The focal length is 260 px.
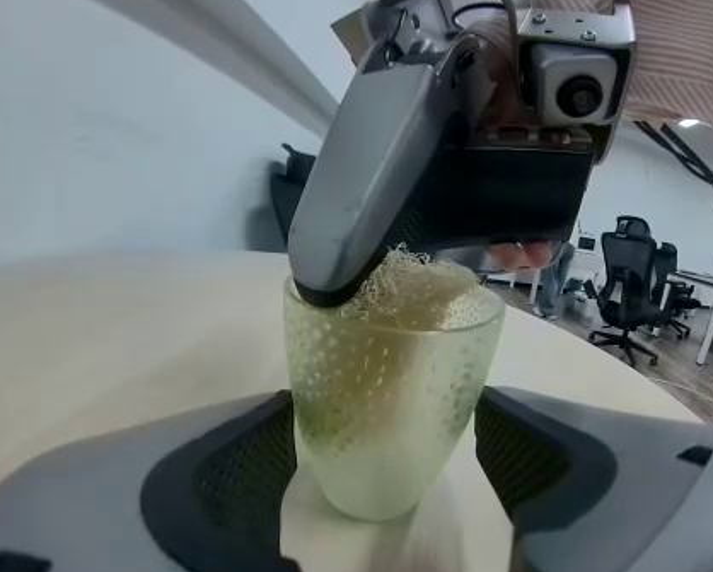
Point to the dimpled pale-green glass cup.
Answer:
(393, 378)

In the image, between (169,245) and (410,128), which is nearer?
(410,128)

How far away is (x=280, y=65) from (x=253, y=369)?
114.2 centimetres

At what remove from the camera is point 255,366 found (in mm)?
206

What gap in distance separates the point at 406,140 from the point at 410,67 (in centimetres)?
3.2

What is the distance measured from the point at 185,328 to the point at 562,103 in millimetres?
344

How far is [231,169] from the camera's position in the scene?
2.732 feet

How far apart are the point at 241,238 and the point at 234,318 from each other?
0.78m

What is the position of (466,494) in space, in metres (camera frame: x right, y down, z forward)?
(0.056, 0.116, 0.114)

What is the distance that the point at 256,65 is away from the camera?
759 millimetres

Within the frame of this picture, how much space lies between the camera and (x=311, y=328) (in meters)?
0.07

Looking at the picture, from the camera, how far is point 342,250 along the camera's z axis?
75mm

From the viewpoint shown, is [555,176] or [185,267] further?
[185,267]

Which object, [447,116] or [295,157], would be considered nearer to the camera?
[447,116]

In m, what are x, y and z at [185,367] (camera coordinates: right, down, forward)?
(-0.137, 0.066, 0.187)

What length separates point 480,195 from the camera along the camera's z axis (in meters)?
0.10

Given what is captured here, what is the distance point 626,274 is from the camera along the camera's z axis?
138.3cm

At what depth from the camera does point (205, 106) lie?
2.107 feet
